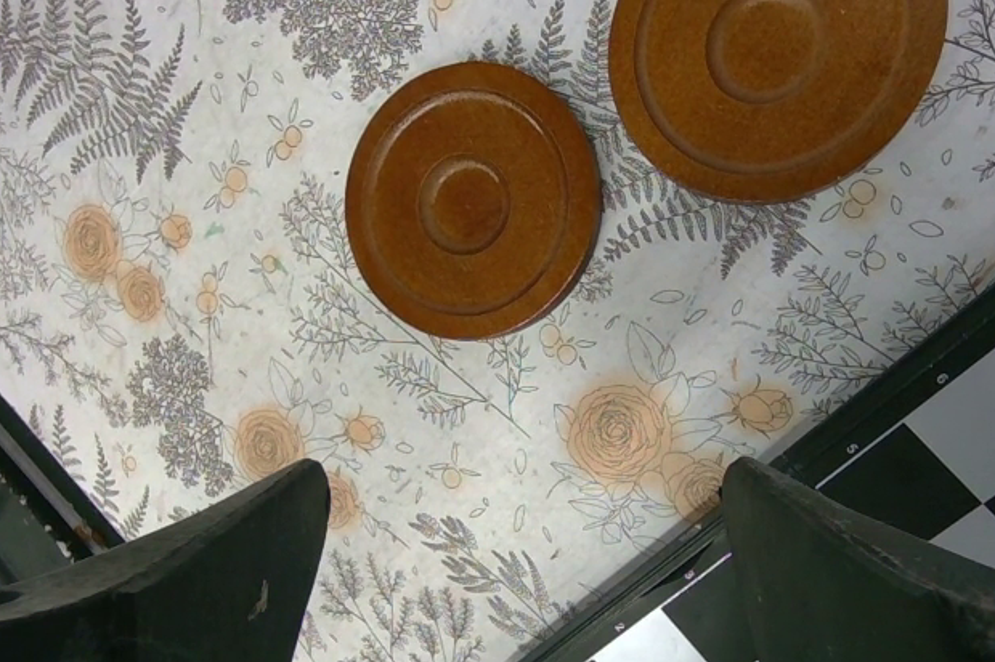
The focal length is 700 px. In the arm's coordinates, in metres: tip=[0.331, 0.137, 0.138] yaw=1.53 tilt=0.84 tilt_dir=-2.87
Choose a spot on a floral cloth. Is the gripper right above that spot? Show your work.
Floral cloth: at (98, 141)
Going straight down, the gripper lands at: (637, 406)
Offset right in the picture ≈ -0.274 m
Offset up in the picture ≈ 0.127 m
Picture right, in the arm's axes = (cos(yaw), sin(yaw)) = (cos(1.53), sin(1.53)) = (0.041, 0.999)
Picture up, in the arm's axes = (-sin(yaw), cos(yaw)) = (-0.999, 0.041)
Move = offset right × picture right + offset up × picture up = -0.274 × (0.041, 0.999) + 0.127 × (-0.999, 0.041) = (-0.138, -0.269) m
Target = tip + move = (0.331, 0.137) + (-0.138, -0.269) = (0.193, -0.132) m
Distance to move = √((-0.138)² + (-0.269)²) = 0.302 m
Lined up (within 0.02 m)? 0.302 ≥ 0.02, so no
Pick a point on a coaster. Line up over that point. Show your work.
Coaster: at (472, 177)
Going straight down, the gripper lands at: (637, 406)
Offset right in the picture ≈ -0.067 m
Offset up in the picture ≈ 0.092 m
Picture right, in the arm's axes = (cos(yaw), sin(yaw)) = (cos(1.53), sin(1.53)) = (0.041, 0.999)
Picture up, in the arm's axes = (-sin(yaw), cos(yaw)) = (-0.999, 0.041)
Move = offset right × picture right + offset up × picture up = -0.067 × (0.041, 0.999) + 0.092 × (-0.999, 0.041) = (-0.095, -0.063) m
Target = tip + move = (0.331, 0.137) + (-0.095, -0.063) = (0.236, 0.074) m
Distance to move = √((-0.095)² + (-0.063)²) = 0.114 m
Lined up already (within 0.02 m)? 0.114 ≥ 0.02, so no
